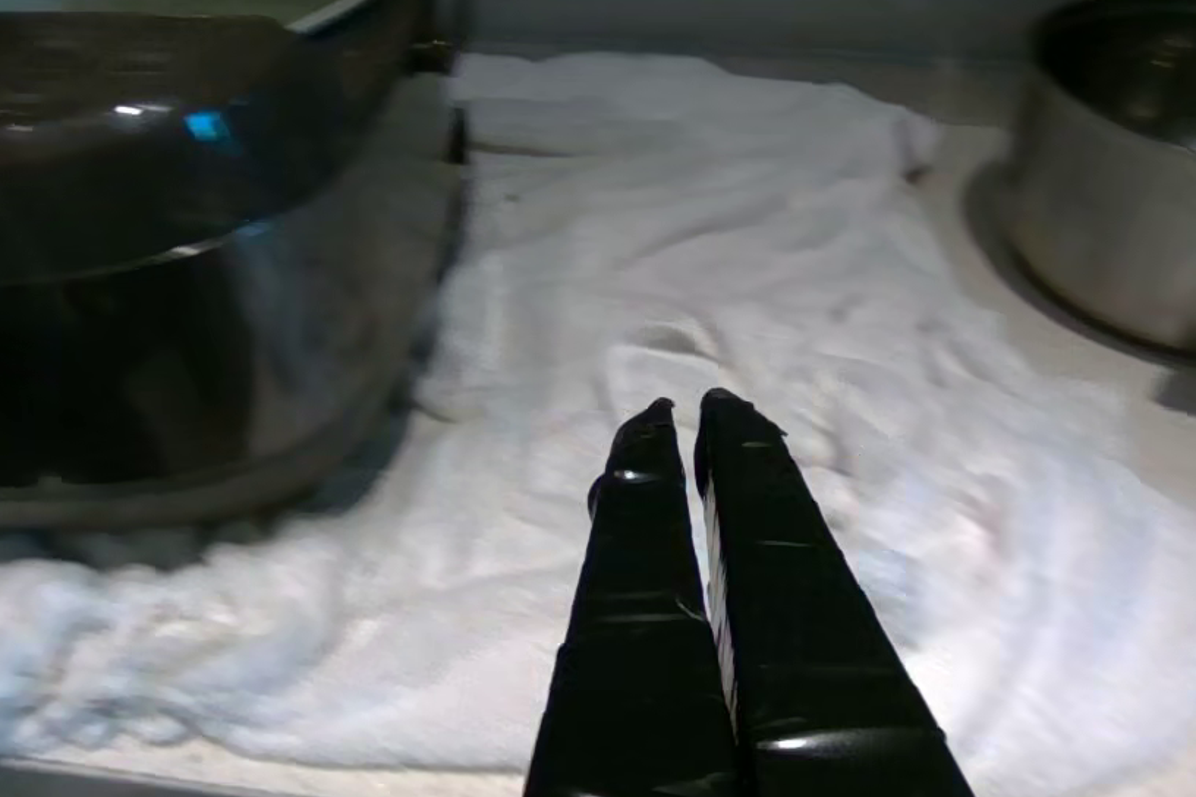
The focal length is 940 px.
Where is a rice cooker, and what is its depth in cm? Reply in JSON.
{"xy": [74, 230], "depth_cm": 25.7}
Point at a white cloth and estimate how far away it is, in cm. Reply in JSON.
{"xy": [705, 257], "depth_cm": 53.8}
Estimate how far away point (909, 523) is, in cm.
35.7
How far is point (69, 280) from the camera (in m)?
0.266
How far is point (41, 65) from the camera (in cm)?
27.0
